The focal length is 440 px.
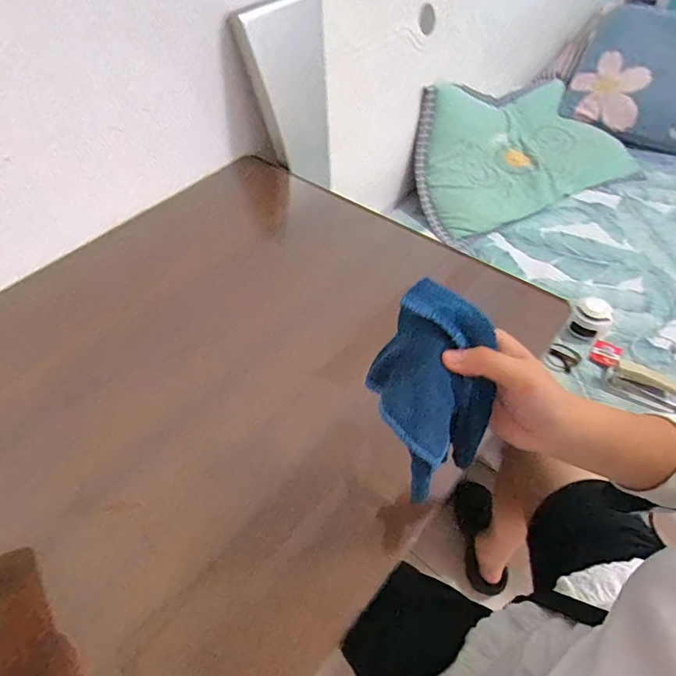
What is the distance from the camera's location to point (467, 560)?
1.048 meters

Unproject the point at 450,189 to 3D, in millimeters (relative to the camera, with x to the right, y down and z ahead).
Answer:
(314, -416, 1226)

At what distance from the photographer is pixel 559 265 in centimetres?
108.6

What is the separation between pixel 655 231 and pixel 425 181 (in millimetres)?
596

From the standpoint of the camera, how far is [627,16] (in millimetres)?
1082

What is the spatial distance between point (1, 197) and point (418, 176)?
947mm

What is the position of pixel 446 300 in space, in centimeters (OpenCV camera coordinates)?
(8.2, -2.9, 33.2)

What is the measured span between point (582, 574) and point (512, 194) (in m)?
1.025

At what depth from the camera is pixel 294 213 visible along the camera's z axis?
0.988m

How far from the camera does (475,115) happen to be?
1.253m

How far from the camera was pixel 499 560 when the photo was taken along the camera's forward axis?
0.936m

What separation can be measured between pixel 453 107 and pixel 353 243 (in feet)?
1.909

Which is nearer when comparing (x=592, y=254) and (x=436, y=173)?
(x=592, y=254)

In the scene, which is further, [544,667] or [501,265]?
[501,265]

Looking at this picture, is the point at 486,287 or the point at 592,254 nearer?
the point at 486,287

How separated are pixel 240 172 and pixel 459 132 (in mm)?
652

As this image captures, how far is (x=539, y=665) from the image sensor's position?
43.2cm

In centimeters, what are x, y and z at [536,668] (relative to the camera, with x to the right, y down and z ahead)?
(19.5, 32.4, 42.9)

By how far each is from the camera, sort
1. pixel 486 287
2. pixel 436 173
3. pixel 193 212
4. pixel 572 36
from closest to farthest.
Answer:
1. pixel 486 287
2. pixel 193 212
3. pixel 436 173
4. pixel 572 36

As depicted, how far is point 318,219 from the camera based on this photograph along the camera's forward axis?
3.081 ft

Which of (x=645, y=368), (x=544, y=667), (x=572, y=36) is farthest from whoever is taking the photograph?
(x=572, y=36)

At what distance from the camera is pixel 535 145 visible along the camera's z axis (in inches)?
51.35

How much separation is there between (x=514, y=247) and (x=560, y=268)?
0.125m
